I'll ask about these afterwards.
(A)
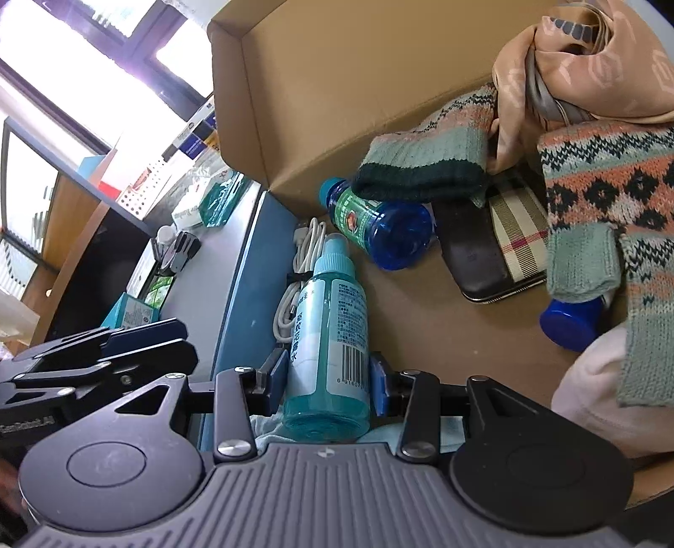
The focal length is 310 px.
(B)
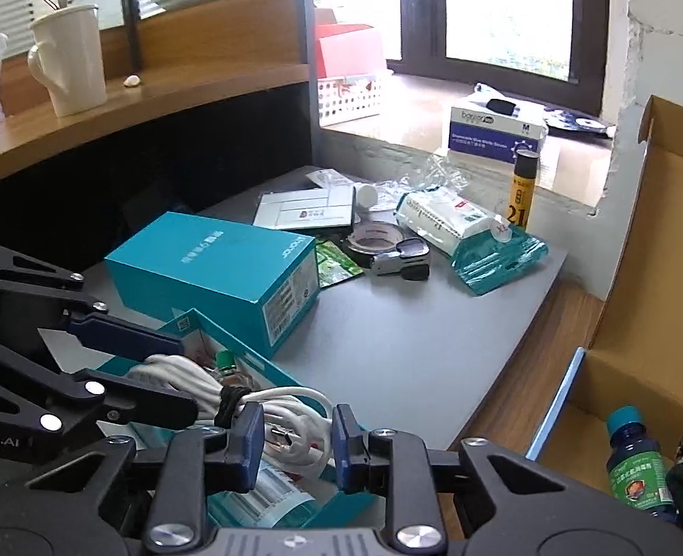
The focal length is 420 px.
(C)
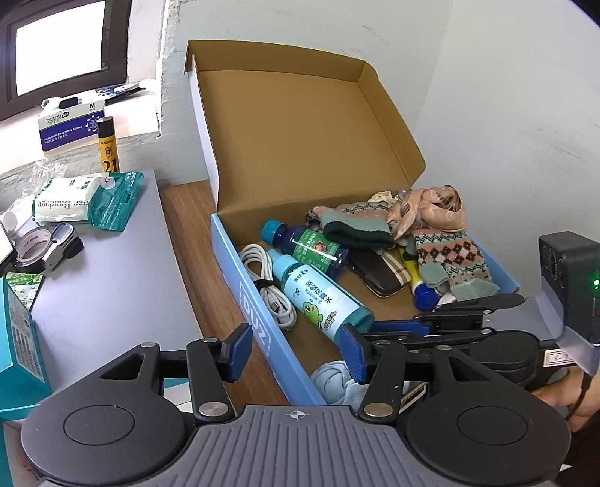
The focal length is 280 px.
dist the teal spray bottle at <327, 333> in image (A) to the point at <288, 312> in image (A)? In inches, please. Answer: Going straight from the teal spray bottle at <327, 333> in image (A) to the point at <288, 312> in image (A) covers 3.7 inches.
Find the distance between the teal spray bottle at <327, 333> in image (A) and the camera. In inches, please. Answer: The z-distance from the camera to the teal spray bottle at <327, 333> in image (A) is 5.3 inches.
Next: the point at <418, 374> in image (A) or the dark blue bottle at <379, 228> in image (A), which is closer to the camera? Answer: The nearer to the camera, of the point at <418, 374> in image (A) and the dark blue bottle at <379, 228> in image (A), is the point at <418, 374> in image (A).
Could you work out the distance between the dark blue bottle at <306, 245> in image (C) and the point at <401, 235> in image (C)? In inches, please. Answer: The 3D distance between the dark blue bottle at <306, 245> in image (C) and the point at <401, 235> in image (C) comes to 4.5 inches.
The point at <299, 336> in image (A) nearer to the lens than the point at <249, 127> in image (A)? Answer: Yes
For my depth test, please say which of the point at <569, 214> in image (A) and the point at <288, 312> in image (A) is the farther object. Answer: Of the two, the point at <569, 214> in image (A) and the point at <288, 312> in image (A), the farther is the point at <288, 312> in image (A).
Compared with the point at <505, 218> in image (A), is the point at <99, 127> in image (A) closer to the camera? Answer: No
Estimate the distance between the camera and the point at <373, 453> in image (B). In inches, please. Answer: Measured from the camera, the point at <373, 453> in image (B) is 3.9 inches away.
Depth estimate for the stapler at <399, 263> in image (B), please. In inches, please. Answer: From the lens, the stapler at <399, 263> in image (B) is about 14.3 inches away.
